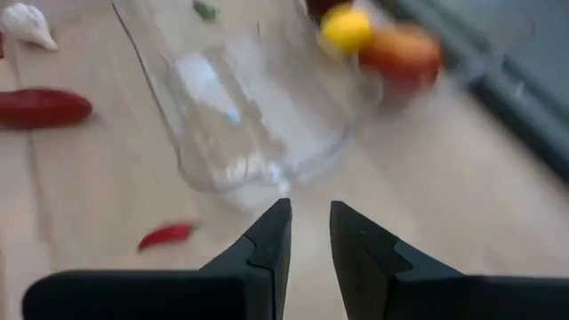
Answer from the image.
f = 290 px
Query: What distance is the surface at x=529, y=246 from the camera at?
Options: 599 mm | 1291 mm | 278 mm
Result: 278 mm
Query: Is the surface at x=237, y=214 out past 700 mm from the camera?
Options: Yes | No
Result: No
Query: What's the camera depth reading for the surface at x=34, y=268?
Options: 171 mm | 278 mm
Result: 278 mm
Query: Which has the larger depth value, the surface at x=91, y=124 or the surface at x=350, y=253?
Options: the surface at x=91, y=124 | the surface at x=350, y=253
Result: the surface at x=91, y=124
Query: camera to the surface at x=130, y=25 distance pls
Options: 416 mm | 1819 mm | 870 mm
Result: 416 mm
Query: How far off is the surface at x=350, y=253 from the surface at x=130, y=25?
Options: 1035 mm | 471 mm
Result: 471 mm
